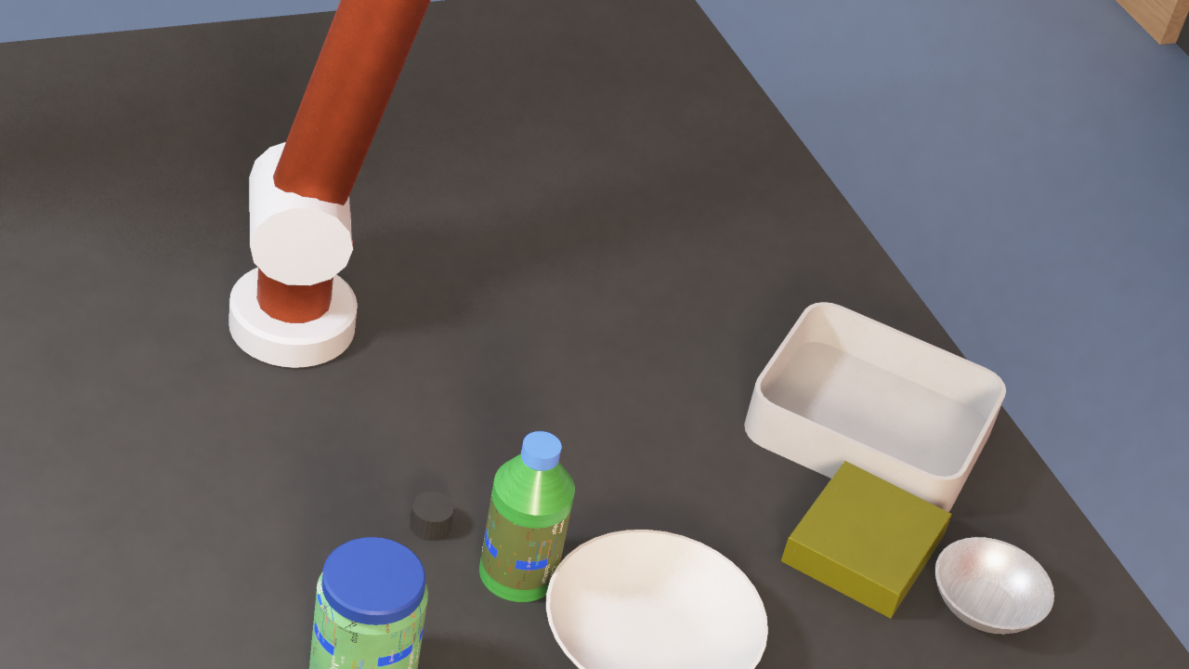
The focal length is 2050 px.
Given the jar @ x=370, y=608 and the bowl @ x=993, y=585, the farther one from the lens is the bowl.
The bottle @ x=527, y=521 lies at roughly 1.60 m from the camera.
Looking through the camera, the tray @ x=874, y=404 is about 1.90 m away.
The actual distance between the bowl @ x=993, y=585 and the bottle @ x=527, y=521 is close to 0.43 m.
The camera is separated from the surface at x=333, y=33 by 1.65 m.
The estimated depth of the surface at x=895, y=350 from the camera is 1.92 m.
